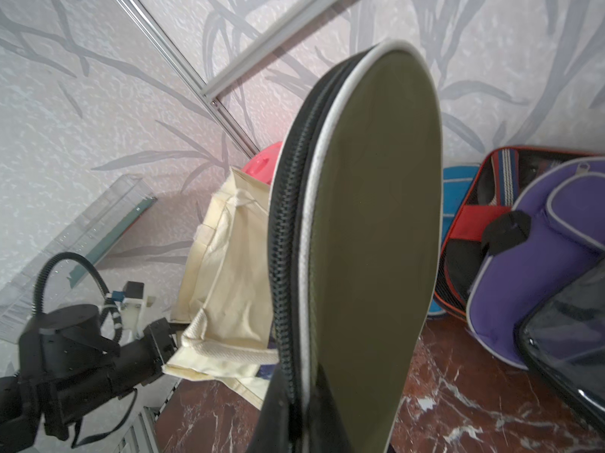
> For this image, determine the depth of the purple case at (570, 234). Give it in millimetres. No need to be exact. Tell me briefly.
I'd say 312 mm.
> What distance separates the surface at (60, 361) from the camera (millimetres)? No need to be exact. Tell me briefly.
About 269 mm from the camera.
> distance from the surface at (514, 159) to the purple case at (570, 234) (millimetres)? No need to be exact. Tell me briefly.
Approximately 138 mm.
> I'm checking: the surface at (514, 159) further than 820 mm from the camera?
No
> From where this photo was taken, how far away is the surface at (97, 74) (millimetres)? No need to be exact. Tell me briefly.
That's 570 mm.
> depth from camera for the surface at (108, 396)
Give it in millimetres. No need to be exact. Tell me briefly.
Maybe 305 mm.
> Using depth, how far is the surface at (451, 198) from the surface at (97, 74) (millimetres)? No need to be exact. Tell me briefly.
Estimated: 788 mm.
